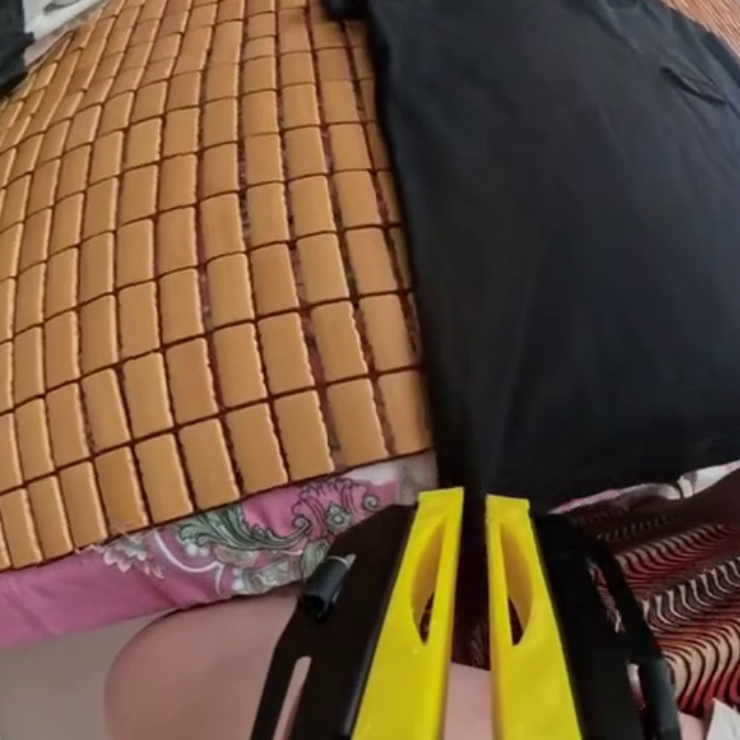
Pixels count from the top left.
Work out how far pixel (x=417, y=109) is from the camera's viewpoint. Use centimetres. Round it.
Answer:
Roughly 28 centimetres from the viewpoint.
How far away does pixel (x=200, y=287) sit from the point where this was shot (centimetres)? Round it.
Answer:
About 24 centimetres from the camera.
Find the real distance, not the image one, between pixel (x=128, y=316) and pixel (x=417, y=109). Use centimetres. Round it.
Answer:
Just about 22 centimetres.
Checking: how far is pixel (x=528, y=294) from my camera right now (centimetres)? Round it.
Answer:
25 centimetres or so.
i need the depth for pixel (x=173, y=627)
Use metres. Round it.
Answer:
Estimated at 0.22 metres.
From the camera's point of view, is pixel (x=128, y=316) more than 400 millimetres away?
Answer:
No.
